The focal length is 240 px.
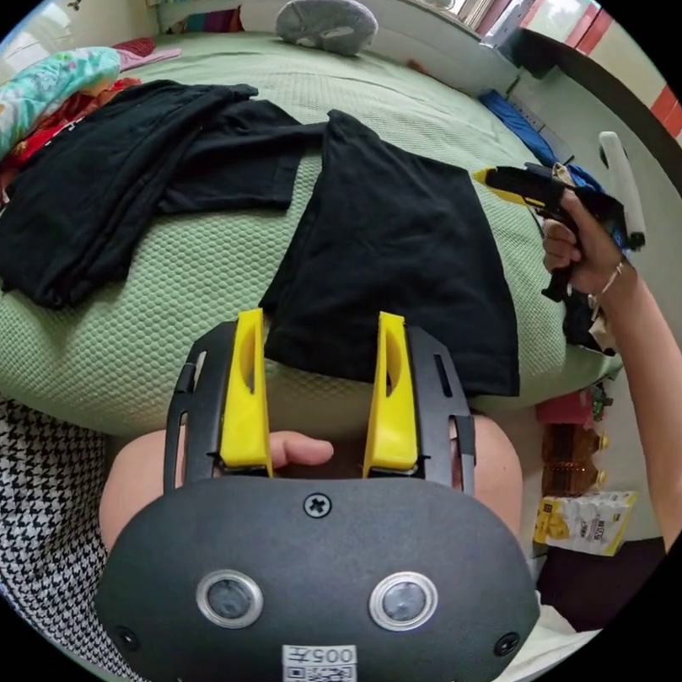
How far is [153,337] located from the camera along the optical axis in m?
0.16

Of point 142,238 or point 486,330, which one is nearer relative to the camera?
point 142,238

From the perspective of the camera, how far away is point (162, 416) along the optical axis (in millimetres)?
168

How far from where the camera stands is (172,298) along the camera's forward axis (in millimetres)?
172

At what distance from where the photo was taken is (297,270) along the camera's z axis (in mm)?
199

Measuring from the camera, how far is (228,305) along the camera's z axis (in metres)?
0.19

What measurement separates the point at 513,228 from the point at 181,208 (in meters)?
0.52

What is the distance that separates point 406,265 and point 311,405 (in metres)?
0.17

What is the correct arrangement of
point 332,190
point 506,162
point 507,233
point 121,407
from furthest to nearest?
point 506,162
point 507,233
point 332,190
point 121,407

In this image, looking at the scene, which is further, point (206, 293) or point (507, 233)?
point (507, 233)

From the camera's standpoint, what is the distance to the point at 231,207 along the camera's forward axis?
0.660ft

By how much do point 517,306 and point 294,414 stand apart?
0.33 metres

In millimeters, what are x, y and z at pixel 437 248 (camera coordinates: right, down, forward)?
(116, -107, 255)

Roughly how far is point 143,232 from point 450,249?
34.6 centimetres

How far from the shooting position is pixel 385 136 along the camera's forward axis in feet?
1.03

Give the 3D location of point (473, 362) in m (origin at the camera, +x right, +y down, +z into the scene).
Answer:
(0.141, 0.024, 0.231)

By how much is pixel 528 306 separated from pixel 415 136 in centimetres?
37.8

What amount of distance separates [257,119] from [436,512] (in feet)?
1.31

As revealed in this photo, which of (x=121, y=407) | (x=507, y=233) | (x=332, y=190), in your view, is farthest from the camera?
(x=507, y=233)

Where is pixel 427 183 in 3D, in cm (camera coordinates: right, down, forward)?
(13.3, -22.8, 28.9)

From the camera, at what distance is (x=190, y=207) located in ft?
0.60

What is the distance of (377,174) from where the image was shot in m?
0.26
